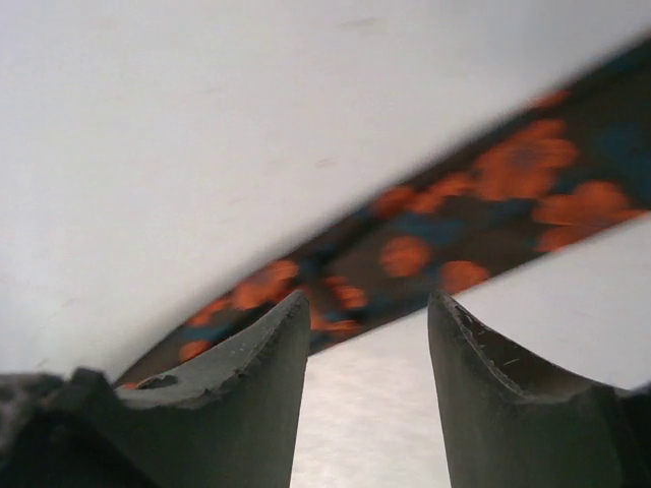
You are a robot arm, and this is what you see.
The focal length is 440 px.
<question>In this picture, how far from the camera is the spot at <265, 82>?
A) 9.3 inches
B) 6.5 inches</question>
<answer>A) 9.3 inches</answer>
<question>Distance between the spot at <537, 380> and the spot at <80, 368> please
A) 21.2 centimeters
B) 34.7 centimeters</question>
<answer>B) 34.7 centimeters</answer>
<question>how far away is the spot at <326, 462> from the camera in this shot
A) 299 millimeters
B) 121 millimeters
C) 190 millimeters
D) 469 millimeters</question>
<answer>A) 299 millimeters</answer>
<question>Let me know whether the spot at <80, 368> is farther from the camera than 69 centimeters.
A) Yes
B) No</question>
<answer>B) No</answer>
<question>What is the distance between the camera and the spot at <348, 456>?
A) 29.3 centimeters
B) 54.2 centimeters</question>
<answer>A) 29.3 centimeters</answer>
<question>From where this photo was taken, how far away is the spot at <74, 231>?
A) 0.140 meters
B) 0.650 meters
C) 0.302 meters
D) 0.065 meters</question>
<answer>C) 0.302 meters</answer>
